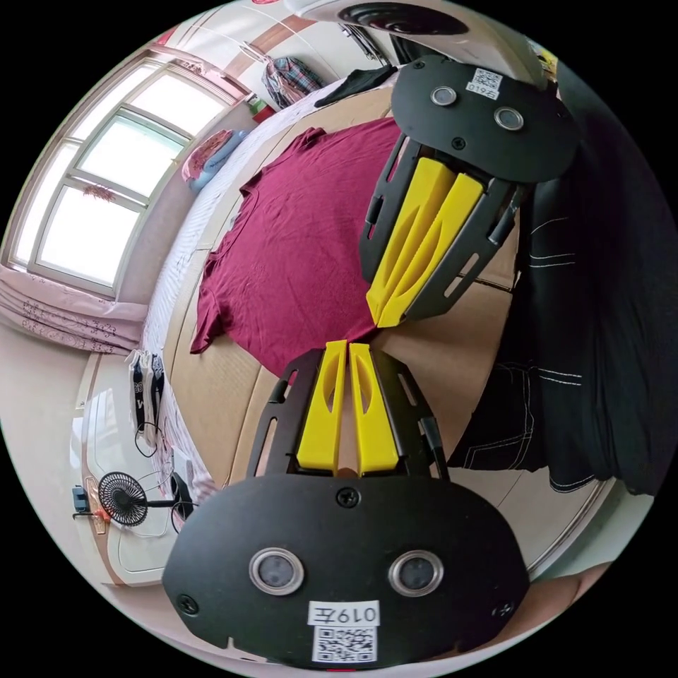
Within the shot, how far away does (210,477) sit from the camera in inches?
17.16

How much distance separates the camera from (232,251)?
0.517 meters

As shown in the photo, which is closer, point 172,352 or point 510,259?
point 510,259

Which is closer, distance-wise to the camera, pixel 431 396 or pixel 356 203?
pixel 431 396

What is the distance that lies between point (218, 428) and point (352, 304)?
1.416 ft

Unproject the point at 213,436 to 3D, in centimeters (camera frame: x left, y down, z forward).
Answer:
(32.9, 23.7, 41.7)

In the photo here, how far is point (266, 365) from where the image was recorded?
32.3cm

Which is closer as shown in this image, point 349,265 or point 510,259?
point 510,259

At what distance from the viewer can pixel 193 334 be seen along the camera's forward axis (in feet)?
1.926

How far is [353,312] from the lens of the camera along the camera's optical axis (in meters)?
0.267

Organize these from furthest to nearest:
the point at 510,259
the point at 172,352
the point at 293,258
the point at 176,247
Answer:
the point at 176,247 → the point at 172,352 → the point at 293,258 → the point at 510,259

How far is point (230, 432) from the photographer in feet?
1.229

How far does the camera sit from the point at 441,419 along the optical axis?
0.656ft

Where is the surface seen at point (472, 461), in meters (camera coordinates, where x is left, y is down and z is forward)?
(-0.183, 0.165, 0.214)

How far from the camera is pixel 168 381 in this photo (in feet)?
2.396

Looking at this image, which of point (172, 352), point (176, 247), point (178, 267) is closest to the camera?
point (172, 352)

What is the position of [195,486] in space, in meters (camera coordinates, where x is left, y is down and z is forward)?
(0.511, 0.497, 0.469)

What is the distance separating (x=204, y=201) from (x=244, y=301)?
1.786 metres

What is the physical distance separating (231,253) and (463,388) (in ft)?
2.159

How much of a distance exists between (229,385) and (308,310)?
262 mm

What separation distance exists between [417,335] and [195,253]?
43.91 inches

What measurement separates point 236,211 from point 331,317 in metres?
0.720

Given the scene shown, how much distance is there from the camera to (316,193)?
1.173 feet
